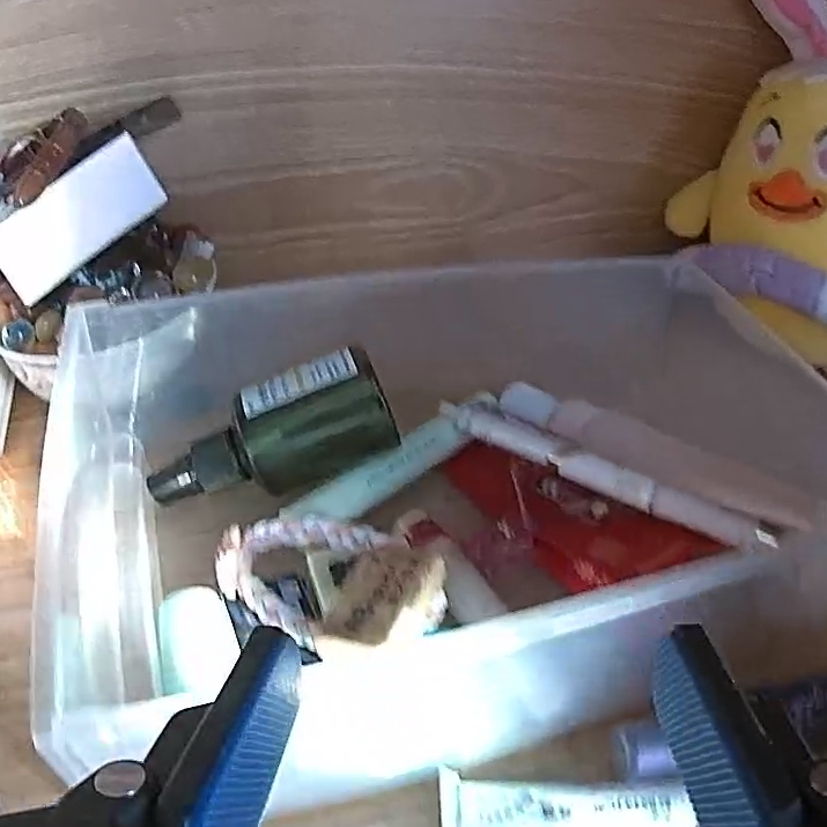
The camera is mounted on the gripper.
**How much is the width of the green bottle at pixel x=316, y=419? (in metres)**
about 0.039 metres

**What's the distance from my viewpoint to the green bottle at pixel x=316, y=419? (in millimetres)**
about 237 millimetres

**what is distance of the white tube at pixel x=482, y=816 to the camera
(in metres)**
about 0.177 metres

